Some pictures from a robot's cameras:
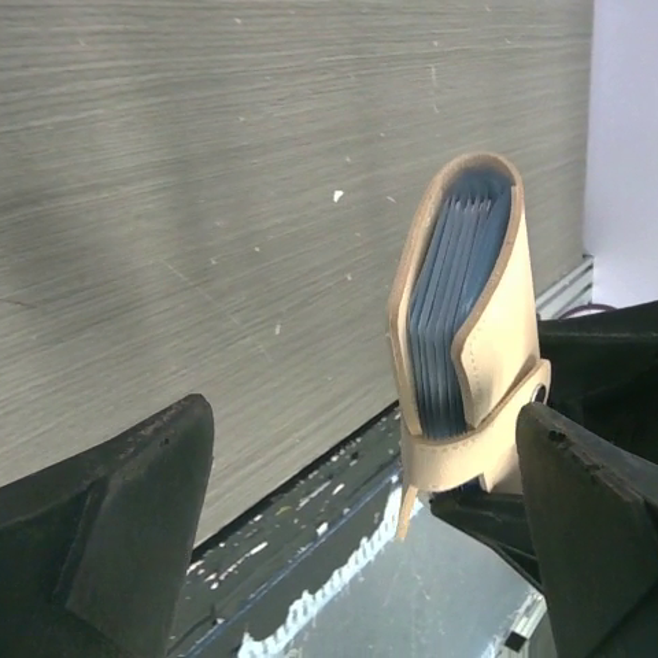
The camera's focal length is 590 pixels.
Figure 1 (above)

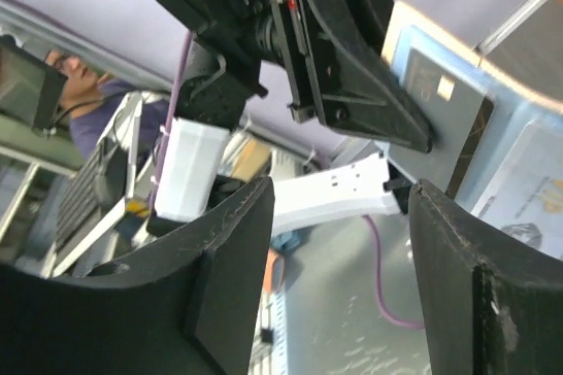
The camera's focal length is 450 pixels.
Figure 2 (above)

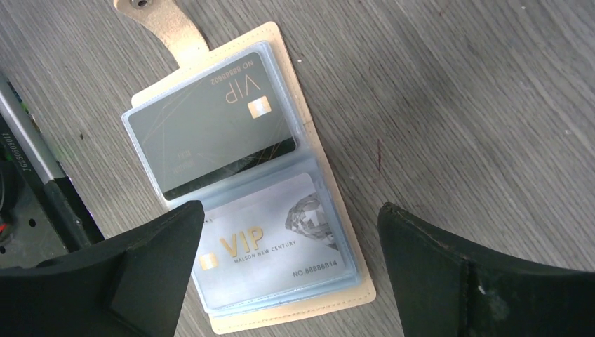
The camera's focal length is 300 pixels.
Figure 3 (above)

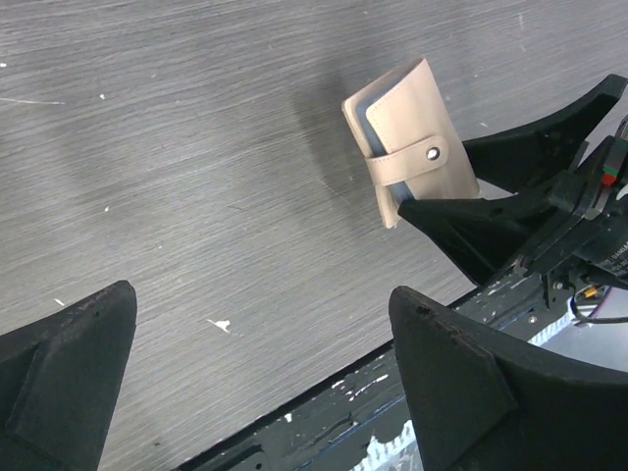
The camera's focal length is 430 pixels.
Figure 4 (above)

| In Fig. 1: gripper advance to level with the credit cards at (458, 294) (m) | 0.013 |
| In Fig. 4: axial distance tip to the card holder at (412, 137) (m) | 0.151 |
